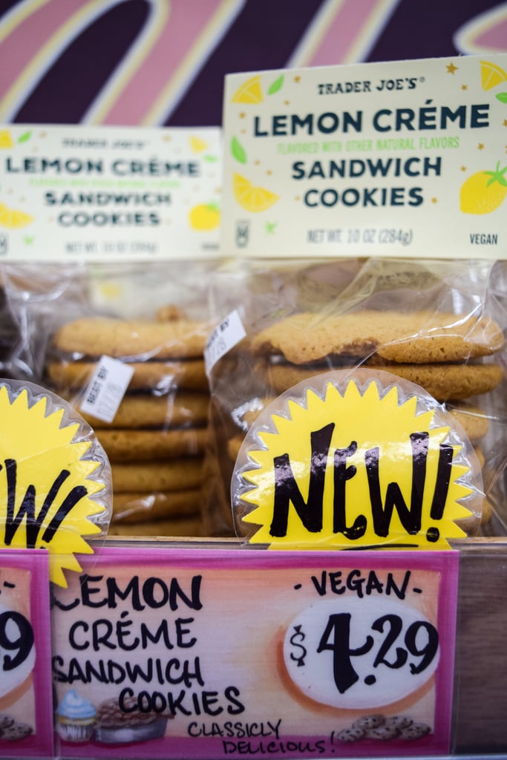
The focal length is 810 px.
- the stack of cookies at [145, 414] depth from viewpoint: 0.32 metres
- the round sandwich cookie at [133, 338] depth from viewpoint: 0.33 metres
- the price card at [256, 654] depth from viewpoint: 0.25 metres
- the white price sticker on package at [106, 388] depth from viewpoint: 0.32 metres
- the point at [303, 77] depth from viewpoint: 0.33 metres
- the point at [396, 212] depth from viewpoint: 0.33 metres
